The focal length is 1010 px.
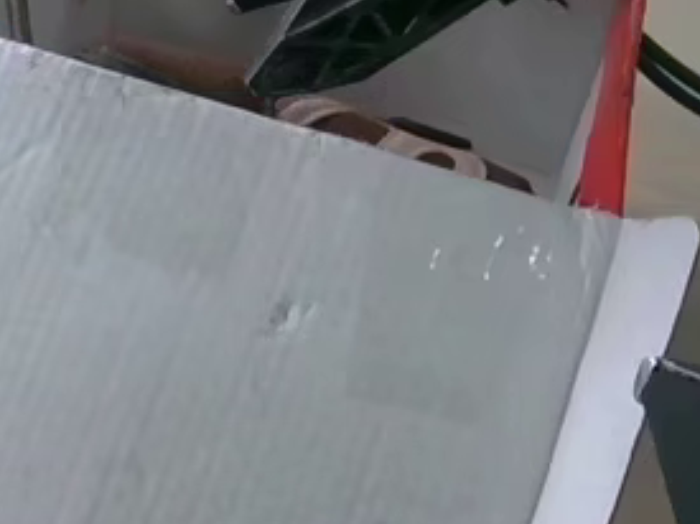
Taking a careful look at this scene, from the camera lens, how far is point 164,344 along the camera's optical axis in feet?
0.730

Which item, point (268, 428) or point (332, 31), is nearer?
point (268, 428)

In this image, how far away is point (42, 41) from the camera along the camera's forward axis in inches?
12.96

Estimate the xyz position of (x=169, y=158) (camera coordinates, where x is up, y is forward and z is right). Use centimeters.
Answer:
(2.4, 23.6, -4.3)

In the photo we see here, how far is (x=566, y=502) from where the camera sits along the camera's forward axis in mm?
203

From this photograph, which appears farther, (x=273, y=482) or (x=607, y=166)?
(x=607, y=166)

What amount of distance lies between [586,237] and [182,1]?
20.6 cm

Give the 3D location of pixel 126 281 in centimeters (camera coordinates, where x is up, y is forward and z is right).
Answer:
(-0.4, 22.7, -5.2)

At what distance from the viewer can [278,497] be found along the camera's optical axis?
0.702 ft

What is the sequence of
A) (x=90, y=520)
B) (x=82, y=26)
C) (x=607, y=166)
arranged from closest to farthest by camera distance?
(x=90, y=520) → (x=607, y=166) → (x=82, y=26)

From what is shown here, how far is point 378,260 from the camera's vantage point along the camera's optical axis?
229 millimetres

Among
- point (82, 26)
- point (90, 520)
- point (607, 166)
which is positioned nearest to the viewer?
point (90, 520)

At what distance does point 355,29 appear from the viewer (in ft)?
0.862

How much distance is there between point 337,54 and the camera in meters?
0.269

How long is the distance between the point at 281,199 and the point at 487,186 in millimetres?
47

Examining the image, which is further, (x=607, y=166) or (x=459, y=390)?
(x=607, y=166)

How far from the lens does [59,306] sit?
0.737ft

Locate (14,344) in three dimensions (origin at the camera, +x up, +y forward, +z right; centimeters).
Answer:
(-1.9, 22.2, -7.7)

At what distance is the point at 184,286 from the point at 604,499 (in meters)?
0.100

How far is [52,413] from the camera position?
218mm

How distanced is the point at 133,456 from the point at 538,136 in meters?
0.200
